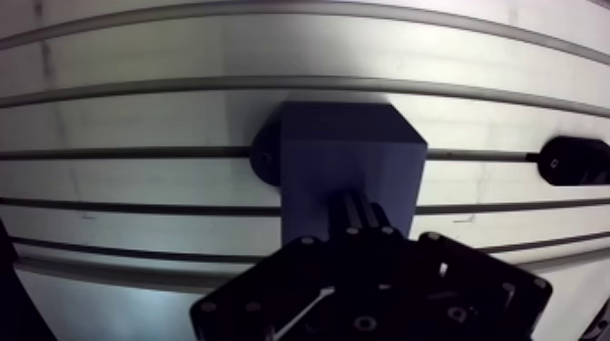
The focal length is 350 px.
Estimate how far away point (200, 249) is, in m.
0.28
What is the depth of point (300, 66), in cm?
21.6
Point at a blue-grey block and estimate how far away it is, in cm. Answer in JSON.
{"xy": [354, 148], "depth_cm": 16.8}
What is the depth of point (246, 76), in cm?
22.5
